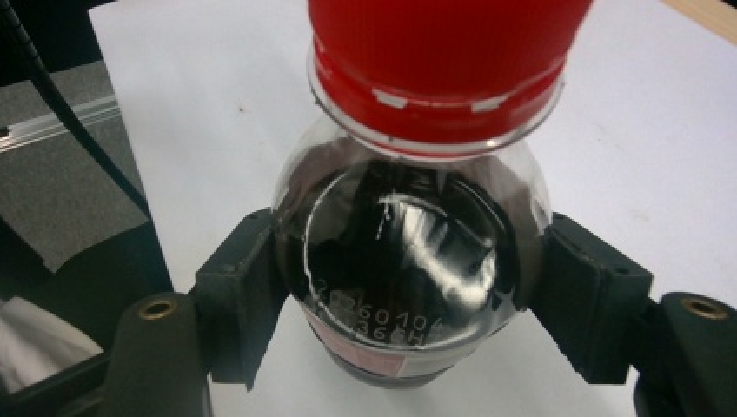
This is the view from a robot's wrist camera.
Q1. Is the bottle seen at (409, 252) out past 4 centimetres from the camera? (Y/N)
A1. Y.

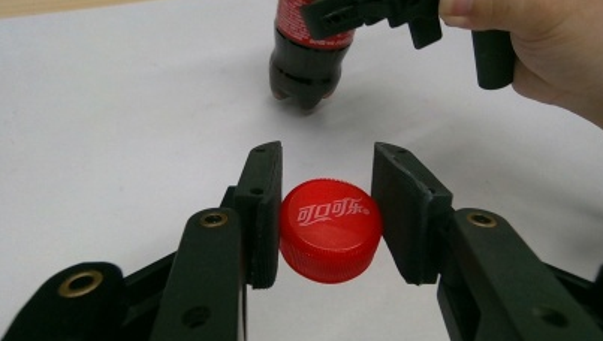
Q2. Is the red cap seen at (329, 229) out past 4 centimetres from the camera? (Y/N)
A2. Y.

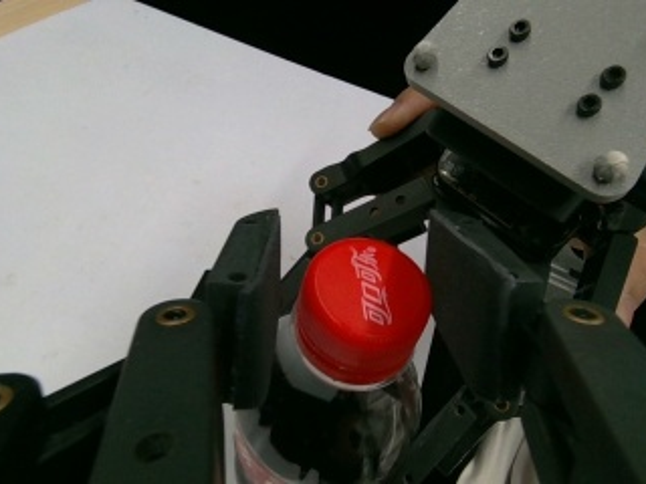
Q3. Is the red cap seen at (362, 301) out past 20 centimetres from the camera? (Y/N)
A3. N.

